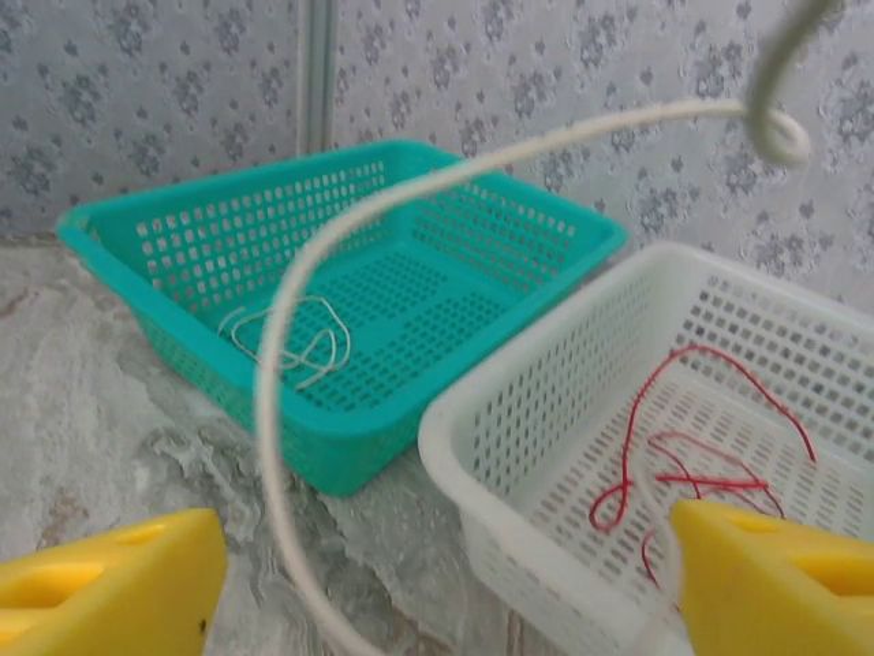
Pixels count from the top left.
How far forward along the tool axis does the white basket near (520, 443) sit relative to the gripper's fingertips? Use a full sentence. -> The white basket lies ahead of the gripper tips, along the gripper axis, by 184 mm.
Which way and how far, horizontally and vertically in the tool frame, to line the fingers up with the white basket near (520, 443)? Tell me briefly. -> Go 48 mm to the right and 122 mm down.
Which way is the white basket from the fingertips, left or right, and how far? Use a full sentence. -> The left/right gap between the gripper fingers and the white basket measures 48 mm to the right.
